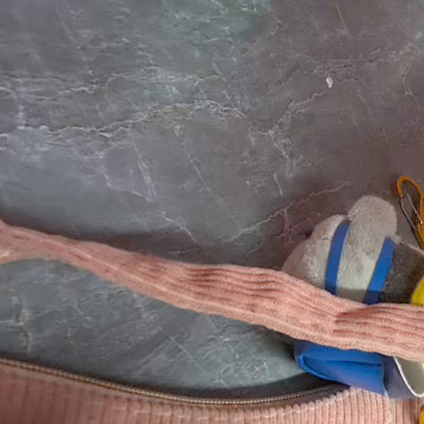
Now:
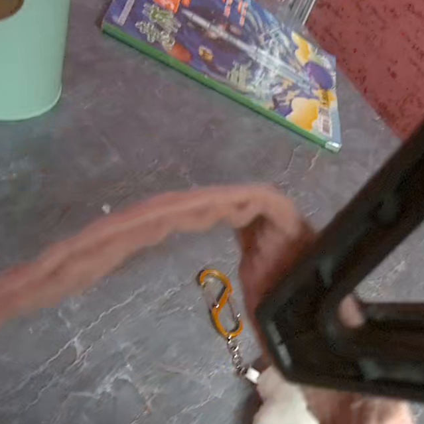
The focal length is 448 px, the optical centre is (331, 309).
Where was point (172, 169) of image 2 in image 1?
[392, 65]
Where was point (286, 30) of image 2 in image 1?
out of view
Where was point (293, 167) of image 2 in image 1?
out of view
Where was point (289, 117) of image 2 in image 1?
out of view
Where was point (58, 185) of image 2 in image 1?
[291, 38]
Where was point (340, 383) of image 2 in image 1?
moved
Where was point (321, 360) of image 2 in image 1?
moved
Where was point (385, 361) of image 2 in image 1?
moved
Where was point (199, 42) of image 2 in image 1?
out of view
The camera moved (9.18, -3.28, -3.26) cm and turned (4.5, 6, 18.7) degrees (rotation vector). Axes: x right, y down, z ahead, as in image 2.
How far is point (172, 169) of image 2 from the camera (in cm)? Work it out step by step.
Match in image 1: (392, 65)
Lens distortion: small, but non-square pixels can throw off triangulation
Depth by eye ≈ 37.7 cm
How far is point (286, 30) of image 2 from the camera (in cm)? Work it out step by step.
Match in image 1: out of view, so can't triangulate
Depth by eye ≈ 60.0 cm
